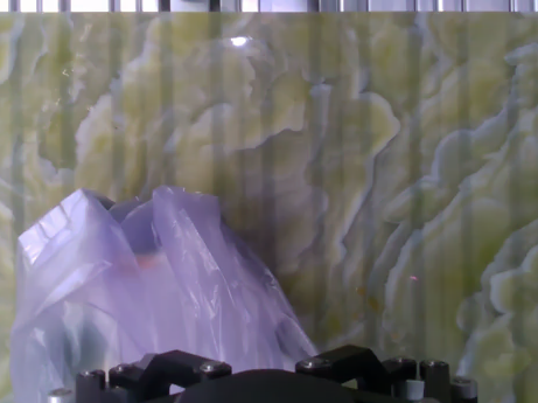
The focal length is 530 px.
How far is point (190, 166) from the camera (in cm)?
42.7
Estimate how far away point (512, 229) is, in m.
0.431
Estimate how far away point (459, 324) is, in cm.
43.0
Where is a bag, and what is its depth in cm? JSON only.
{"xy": [144, 282], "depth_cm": 32.7}
